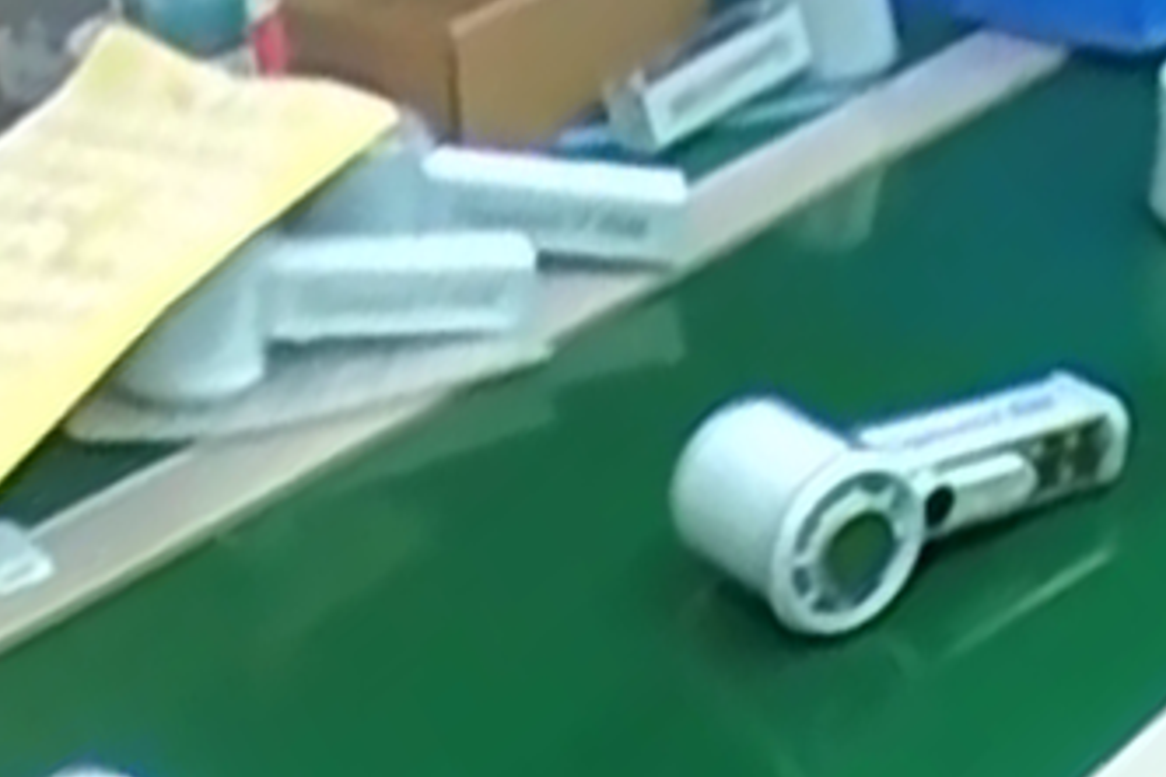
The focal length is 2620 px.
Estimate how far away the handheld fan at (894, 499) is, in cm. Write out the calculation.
Edges: (670, 496), (1126, 459)
True size ≈ 14.4 cm
Apparent size = sqrt((1126 - 670)^2 + (496 - 459)^2) = 457 px
Depth = focal length * true size / apparent size = 2620 * 14.4 / 457 = 82.6 cm
